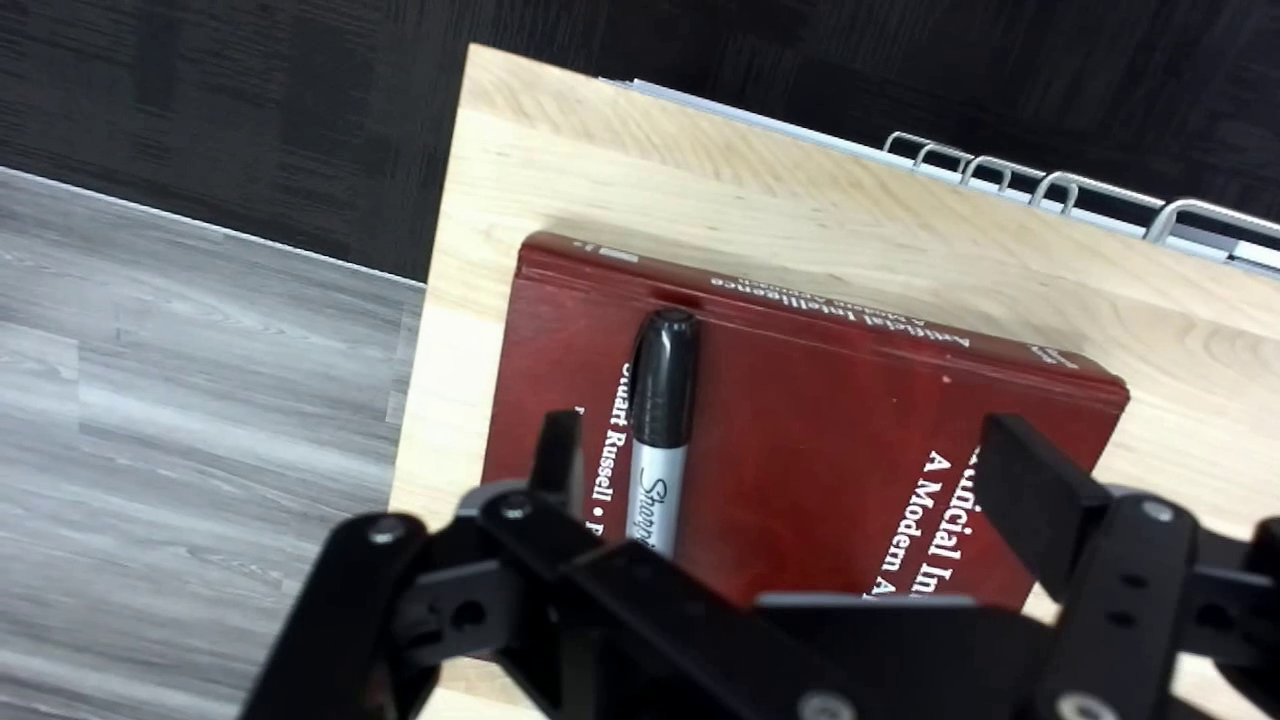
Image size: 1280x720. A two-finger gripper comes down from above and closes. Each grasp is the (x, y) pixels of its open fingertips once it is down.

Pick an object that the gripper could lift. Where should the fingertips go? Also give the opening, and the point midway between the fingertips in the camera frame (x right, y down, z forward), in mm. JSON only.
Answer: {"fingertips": [[608, 419], [718, 426]], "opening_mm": 44, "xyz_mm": [7, 24, 290]}

